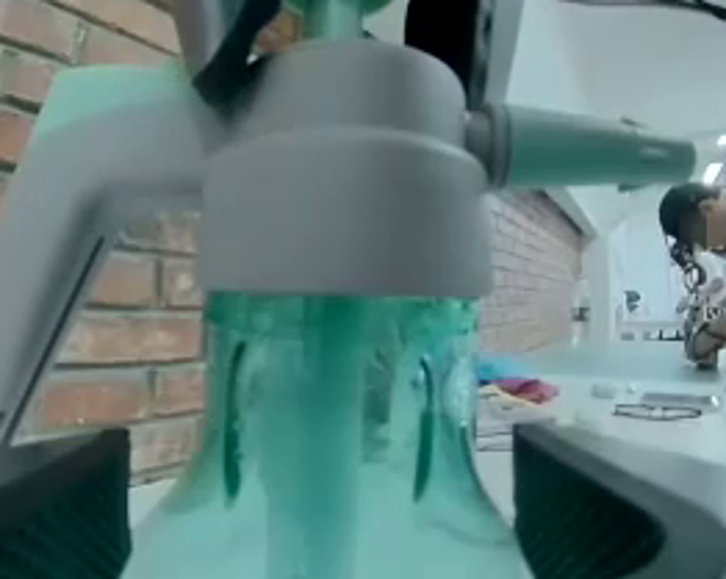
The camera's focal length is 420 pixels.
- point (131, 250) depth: 379 mm
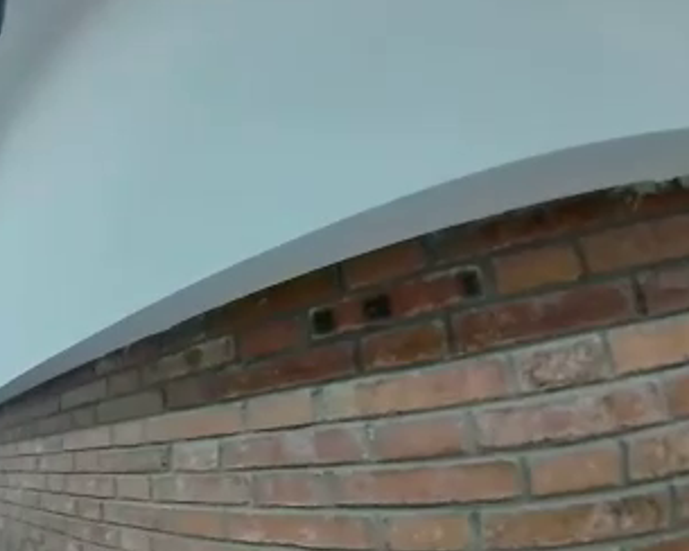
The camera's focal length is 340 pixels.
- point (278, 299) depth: 525 mm
